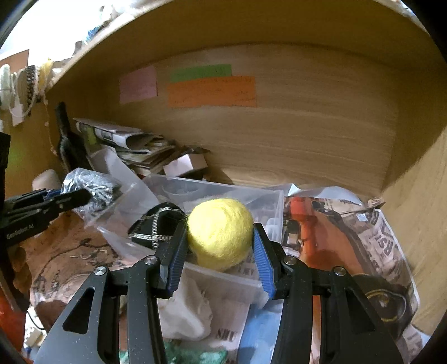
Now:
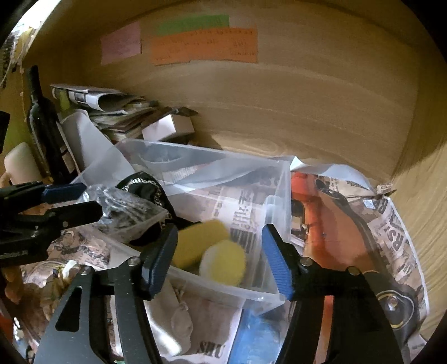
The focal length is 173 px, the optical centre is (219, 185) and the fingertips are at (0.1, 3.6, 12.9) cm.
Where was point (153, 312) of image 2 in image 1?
[186, 300]
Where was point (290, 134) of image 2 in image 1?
[287, 166]
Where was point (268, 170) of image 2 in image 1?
[272, 196]
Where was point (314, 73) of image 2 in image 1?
[303, 111]
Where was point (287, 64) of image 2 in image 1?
[281, 106]
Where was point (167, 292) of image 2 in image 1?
[194, 288]
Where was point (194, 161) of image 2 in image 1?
[209, 193]
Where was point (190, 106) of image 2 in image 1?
[203, 145]
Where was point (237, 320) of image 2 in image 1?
[246, 312]
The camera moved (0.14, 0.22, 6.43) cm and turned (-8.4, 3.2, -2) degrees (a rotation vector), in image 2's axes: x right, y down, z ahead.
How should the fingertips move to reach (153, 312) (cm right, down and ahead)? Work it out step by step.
In image 1: (186, 300)
Lens distortion: too large to triangulate
Depth by eye ≈ 8.8 cm
Right of the camera ≈ -4.5 cm
Down from the camera ≈ 8.6 cm
From the fingertips = (right, down, depth) - fingertips = (-4.5, 8.6, 8.8) - (0.1, 3.6, 12.9) = (-4.6, 5.0, -4.1) cm
If I closed now, would that point be between the fingertips? no
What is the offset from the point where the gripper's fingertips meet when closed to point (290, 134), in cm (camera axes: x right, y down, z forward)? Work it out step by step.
In image 1: (287, 166)
Lens distortion: too large to triangulate
Depth by eye ≈ 27.5 cm
Right of the camera ≈ 12.4 cm
Down from the camera ≈ -8.9 cm
From the fingertips = (right, down, depth) - fingertips = (12.4, -8.9, 27.5) - (0.1, 3.6, 12.9) = (12.3, -12.5, 14.6) cm
If I closed now, would that point be between the fingertips? no
